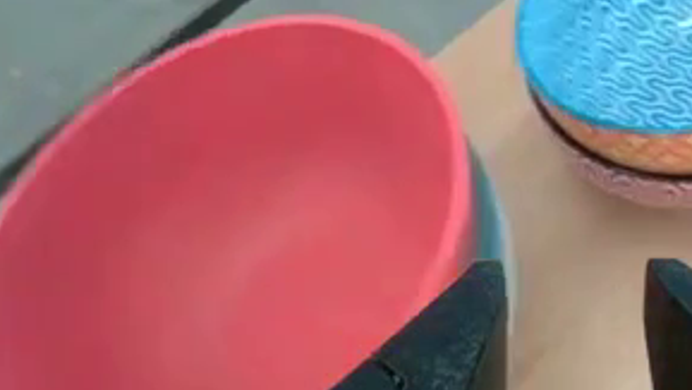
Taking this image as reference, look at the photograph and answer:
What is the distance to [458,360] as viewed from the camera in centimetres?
7.4

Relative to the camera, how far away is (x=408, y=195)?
0.259 metres

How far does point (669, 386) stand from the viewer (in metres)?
0.087

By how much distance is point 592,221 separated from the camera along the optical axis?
0.320m

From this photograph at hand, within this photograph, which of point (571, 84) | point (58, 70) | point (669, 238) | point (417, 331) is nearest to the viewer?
point (417, 331)

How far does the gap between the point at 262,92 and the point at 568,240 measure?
14.2cm

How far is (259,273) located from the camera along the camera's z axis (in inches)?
11.56

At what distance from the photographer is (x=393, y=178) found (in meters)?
0.263

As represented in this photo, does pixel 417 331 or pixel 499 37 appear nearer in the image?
pixel 417 331

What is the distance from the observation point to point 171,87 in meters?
0.270

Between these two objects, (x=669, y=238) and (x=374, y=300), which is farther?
(x=669, y=238)

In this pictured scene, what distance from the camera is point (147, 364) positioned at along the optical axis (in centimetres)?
27.7

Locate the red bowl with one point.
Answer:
(219, 240)

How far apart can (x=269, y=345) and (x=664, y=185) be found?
0.493 feet

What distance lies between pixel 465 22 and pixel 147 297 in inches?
58.51

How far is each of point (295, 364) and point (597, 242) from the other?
0.438ft

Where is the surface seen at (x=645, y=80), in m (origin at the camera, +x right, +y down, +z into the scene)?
(0.103, -0.040, 0.254)

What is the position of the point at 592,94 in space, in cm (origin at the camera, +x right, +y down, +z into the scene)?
(8.5, -3.5, 25.7)
